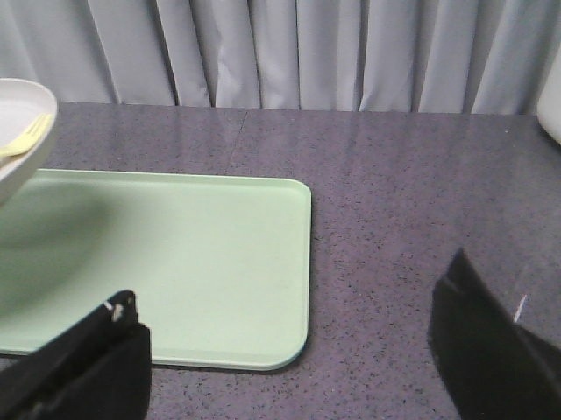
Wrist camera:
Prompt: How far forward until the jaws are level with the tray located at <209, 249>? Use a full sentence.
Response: Depth-wise, along the approach, the tray located at <209, 249> lies in front of the fingers by 29.4 centimetres.

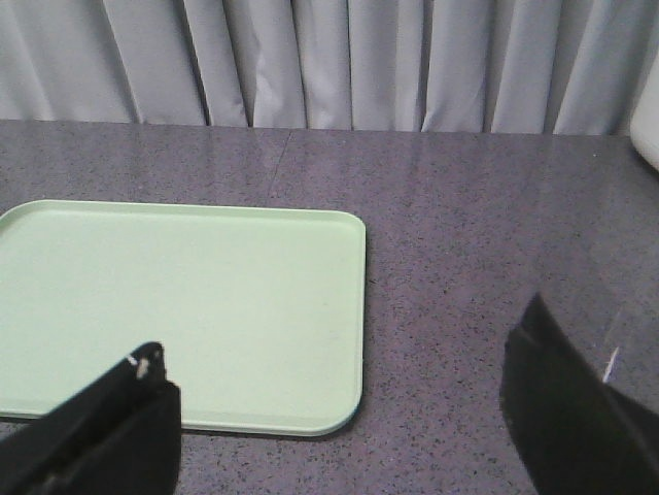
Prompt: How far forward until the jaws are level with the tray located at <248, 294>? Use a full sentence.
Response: Depth-wise, along the approach, the tray located at <248, 294> lies in front of the fingers by 29.6 centimetres.

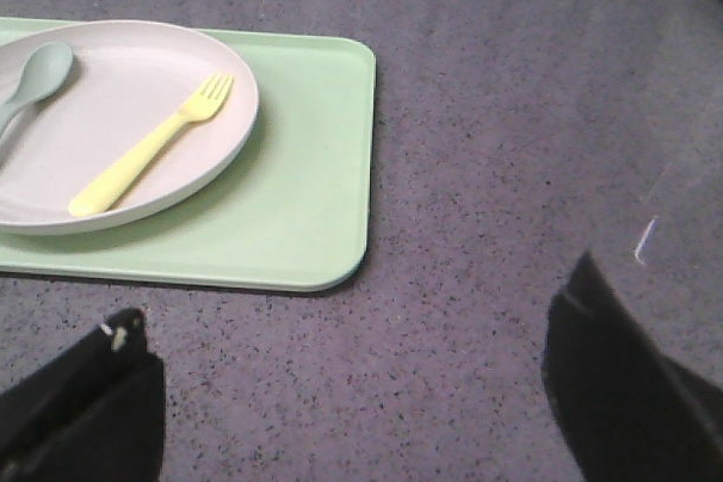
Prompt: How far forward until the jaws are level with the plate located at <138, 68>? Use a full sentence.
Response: Depth-wise, along the approach, the plate located at <138, 68> lies in front of the fingers by 38.3 centimetres.

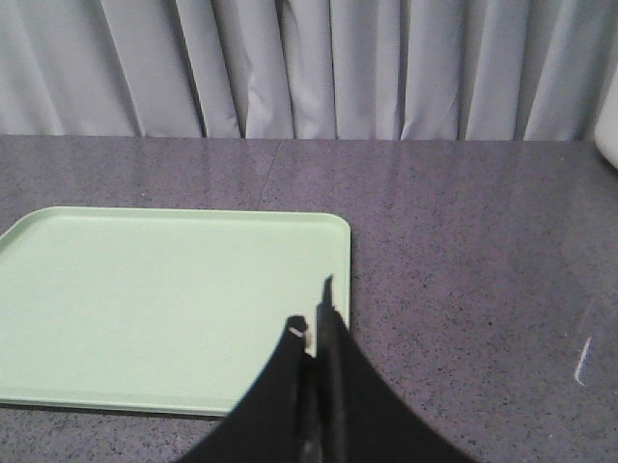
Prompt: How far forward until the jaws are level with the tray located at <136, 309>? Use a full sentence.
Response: Depth-wise, along the approach, the tray located at <136, 309> lies in front of the fingers by 27.5 centimetres.

